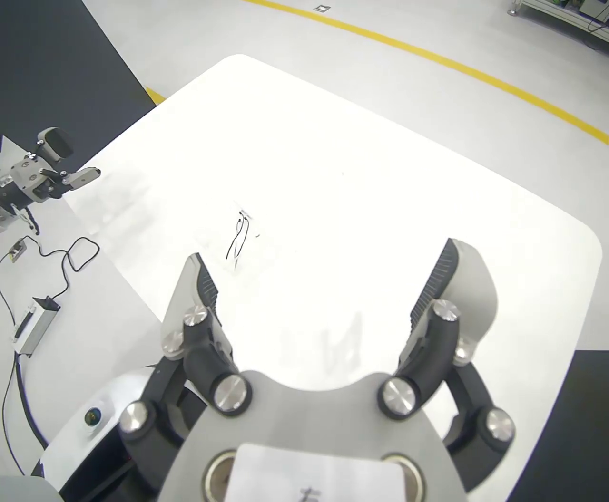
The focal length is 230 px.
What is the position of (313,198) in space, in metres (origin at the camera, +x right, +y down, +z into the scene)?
(0.010, -0.075, 0.437)

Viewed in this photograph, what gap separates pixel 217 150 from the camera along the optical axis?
0.501 meters

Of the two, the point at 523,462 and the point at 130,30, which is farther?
the point at 130,30

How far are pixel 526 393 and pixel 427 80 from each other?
1.878 metres

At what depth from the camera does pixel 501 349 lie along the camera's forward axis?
1.025 ft

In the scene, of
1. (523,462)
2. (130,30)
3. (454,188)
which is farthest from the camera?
(130,30)

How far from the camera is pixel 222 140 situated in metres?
0.511

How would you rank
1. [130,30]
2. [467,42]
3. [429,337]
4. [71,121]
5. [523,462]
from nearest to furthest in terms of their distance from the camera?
[429,337], [523,462], [71,121], [467,42], [130,30]

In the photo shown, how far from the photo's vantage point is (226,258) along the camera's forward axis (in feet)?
1.311

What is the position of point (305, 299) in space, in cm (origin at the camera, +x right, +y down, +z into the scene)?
(-0.5, 9.7, 36.3)

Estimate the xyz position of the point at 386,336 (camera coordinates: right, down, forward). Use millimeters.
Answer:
(115, 146, 332)

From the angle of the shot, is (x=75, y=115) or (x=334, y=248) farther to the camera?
(x=75, y=115)

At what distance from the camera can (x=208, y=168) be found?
0.484 m

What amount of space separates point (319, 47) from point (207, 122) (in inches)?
70.93

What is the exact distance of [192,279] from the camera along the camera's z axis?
0.098m

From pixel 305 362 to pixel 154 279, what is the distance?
0.979ft

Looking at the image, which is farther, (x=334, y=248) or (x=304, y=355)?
(x=334, y=248)

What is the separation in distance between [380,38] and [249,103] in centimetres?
191.4

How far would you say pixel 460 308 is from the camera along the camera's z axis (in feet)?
0.265

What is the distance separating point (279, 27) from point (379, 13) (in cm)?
90.4

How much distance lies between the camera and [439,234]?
1.283ft

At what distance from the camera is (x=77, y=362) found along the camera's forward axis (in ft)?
3.082

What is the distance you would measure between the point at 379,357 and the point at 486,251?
250mm
